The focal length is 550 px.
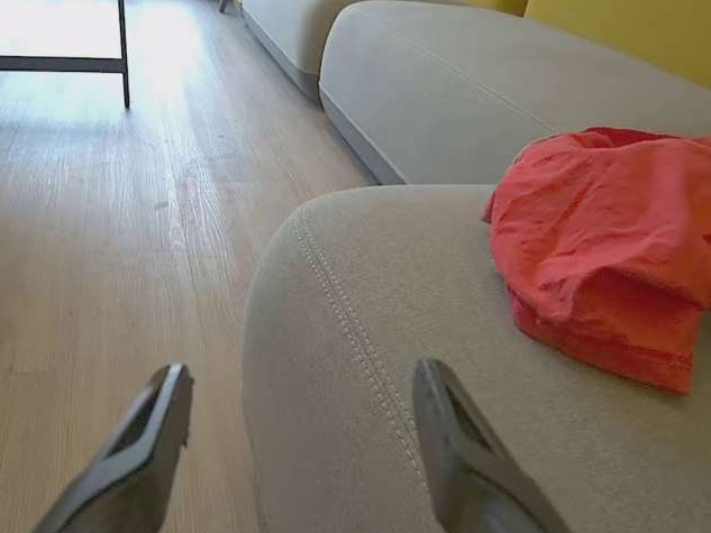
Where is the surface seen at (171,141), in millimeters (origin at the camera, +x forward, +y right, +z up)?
(1321, -450, 304)

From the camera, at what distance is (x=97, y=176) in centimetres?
112.8

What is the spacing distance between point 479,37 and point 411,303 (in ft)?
2.856

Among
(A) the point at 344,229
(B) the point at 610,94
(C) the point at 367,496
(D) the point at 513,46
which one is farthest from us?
(D) the point at 513,46

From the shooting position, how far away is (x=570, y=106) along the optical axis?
773 millimetres

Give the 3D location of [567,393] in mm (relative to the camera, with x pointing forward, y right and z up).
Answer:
(285, 104, -63)

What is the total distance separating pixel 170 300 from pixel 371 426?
2.025 ft

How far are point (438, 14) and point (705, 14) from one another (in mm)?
514

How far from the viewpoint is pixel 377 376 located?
1.004 ft

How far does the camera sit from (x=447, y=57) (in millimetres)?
1006

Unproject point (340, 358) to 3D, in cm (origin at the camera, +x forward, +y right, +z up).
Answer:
(33.1, -0.9, -5.5)

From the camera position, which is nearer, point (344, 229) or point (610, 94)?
point (344, 229)

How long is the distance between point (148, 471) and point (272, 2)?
2084 mm

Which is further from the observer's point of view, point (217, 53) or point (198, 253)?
point (217, 53)

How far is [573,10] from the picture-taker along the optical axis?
1.474 m

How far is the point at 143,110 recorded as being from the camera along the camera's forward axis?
147.1 cm

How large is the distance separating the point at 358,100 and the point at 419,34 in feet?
0.646

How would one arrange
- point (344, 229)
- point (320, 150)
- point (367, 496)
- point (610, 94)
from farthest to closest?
point (320, 150) → point (610, 94) → point (344, 229) → point (367, 496)

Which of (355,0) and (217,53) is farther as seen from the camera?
(217,53)

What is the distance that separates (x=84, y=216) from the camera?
39.11 inches

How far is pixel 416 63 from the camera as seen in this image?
1057mm

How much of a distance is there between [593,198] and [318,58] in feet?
4.607

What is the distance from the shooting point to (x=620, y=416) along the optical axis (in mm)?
274
